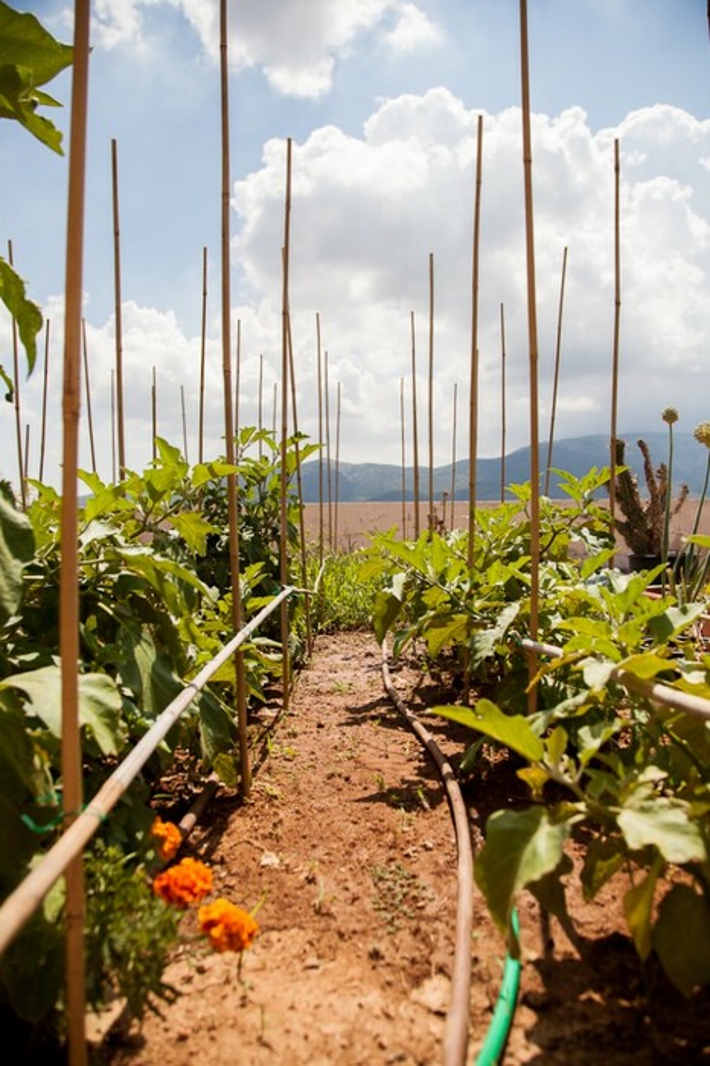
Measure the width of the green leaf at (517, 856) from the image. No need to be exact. 10 centimeters.
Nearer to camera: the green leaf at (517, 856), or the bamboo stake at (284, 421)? The green leaf.
